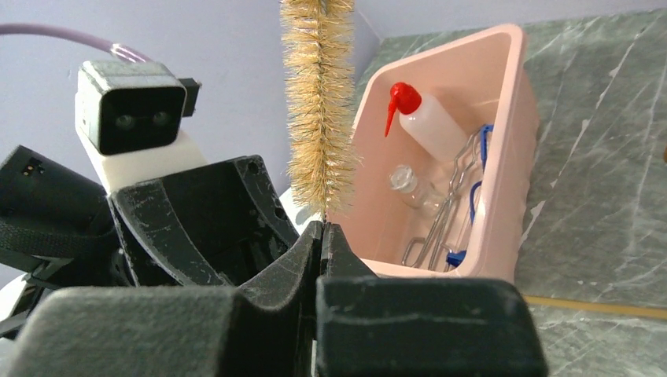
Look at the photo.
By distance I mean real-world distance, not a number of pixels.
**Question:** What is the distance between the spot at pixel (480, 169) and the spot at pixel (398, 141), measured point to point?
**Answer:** about 121 millimetres

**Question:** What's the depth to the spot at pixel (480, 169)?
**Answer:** about 469 millimetres

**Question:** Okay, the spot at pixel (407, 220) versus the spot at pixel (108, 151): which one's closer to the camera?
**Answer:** the spot at pixel (108, 151)

